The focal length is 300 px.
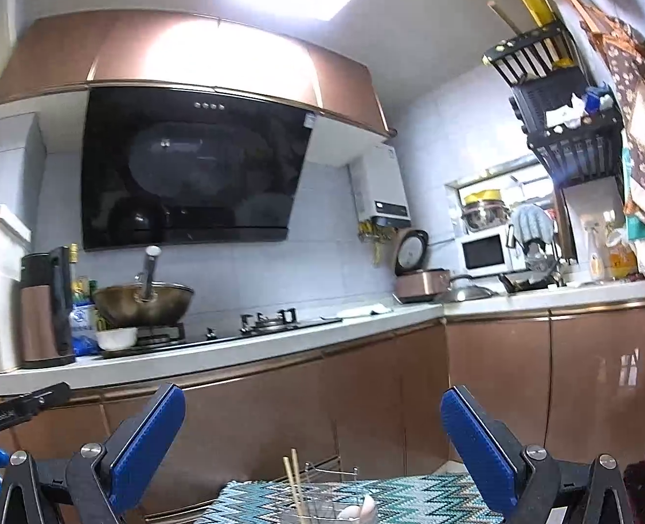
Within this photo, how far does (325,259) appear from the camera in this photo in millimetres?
1555

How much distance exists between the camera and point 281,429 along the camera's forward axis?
65.6cm

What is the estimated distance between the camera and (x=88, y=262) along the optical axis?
2.945 feet

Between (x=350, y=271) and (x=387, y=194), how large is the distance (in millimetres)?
519

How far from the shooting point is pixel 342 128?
1294mm

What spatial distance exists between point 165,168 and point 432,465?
1.500m

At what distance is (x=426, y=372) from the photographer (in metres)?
1.017

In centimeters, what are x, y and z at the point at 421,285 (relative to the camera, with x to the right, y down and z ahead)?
(52.9, 11.9, 154.9)

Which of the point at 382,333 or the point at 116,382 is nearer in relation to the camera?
the point at 116,382

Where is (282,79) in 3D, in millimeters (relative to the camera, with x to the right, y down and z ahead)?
(-159, -769, 1089)

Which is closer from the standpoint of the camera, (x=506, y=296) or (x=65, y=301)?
(x=65, y=301)

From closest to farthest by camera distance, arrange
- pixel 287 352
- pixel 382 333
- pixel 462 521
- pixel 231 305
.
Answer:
1. pixel 462 521
2. pixel 287 352
3. pixel 382 333
4. pixel 231 305

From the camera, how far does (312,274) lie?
1.490m

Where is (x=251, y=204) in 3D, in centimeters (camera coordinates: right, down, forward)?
(-28.4, -23.9, 119.2)

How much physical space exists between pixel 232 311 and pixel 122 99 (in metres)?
0.951

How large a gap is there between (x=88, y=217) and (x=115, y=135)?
0.302 m

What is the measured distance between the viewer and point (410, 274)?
163.3cm

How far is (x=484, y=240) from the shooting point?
4.856ft

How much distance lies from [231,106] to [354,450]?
1217 millimetres

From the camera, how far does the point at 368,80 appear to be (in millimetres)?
1441

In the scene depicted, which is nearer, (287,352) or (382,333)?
(287,352)

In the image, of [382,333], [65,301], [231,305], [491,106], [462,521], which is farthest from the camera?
[491,106]

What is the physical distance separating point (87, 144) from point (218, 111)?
47.5 cm
